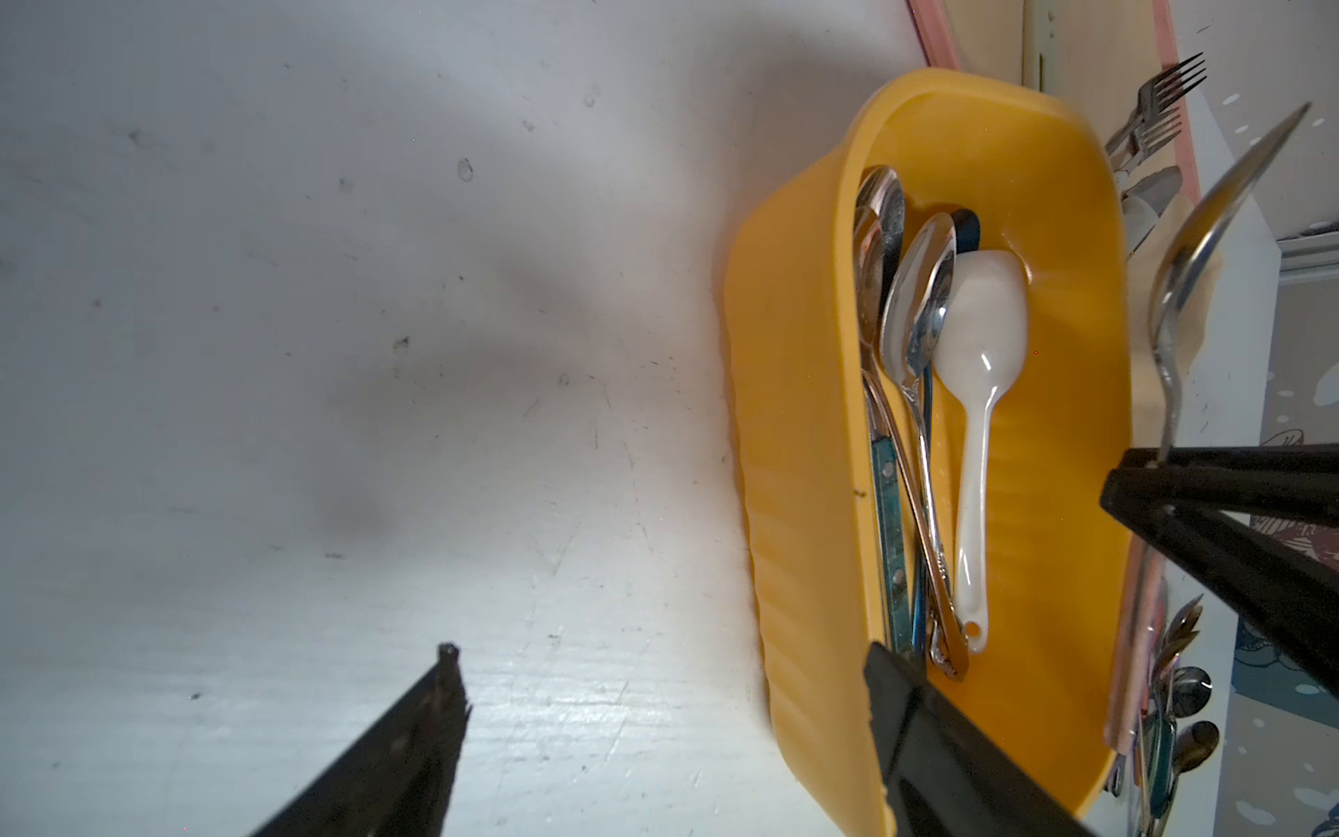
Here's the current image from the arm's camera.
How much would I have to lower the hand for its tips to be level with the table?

Approximately 6.0 cm.

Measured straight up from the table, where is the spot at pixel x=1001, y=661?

Approximately 2.7 cm.

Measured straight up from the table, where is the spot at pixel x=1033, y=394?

Approximately 3.6 cm.

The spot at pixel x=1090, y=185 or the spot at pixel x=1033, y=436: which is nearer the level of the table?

The spot at pixel x=1033, y=436.

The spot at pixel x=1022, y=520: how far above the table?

Approximately 3.1 cm.

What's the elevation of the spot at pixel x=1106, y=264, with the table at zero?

Approximately 6.2 cm.

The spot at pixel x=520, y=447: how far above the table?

Approximately 0.0 cm.

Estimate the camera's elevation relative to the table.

Approximately 14.2 cm.

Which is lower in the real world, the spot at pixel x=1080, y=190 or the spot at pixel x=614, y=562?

The spot at pixel x=614, y=562.

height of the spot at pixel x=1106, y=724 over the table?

Approximately 6.5 cm.

